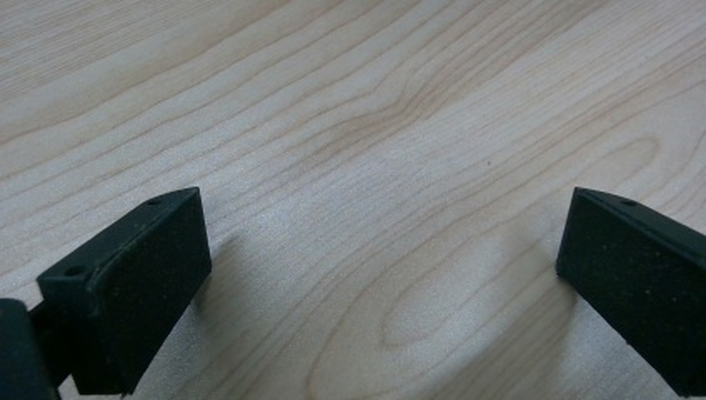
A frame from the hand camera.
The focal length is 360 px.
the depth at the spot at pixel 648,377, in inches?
Around 3.4 inches

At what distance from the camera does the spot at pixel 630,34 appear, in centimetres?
Around 13.0 centimetres

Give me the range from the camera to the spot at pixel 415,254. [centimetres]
Around 9.7 centimetres

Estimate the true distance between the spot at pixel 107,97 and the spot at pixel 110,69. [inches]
Around 0.5 inches

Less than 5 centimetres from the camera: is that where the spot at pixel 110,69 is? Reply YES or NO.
NO

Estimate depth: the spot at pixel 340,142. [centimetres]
Around 11.2 centimetres

